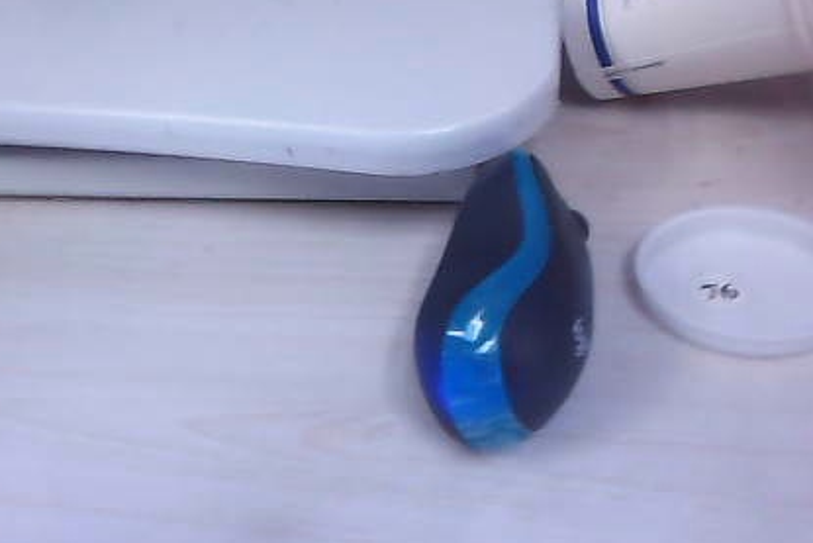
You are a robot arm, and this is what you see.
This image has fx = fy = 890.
### What is the longest dimension of the rounded blue mouse, in cm?
8.0 centimetres

### width check, the rounded blue mouse vs 6 centimetres: is it wider
Return a boolean.
false

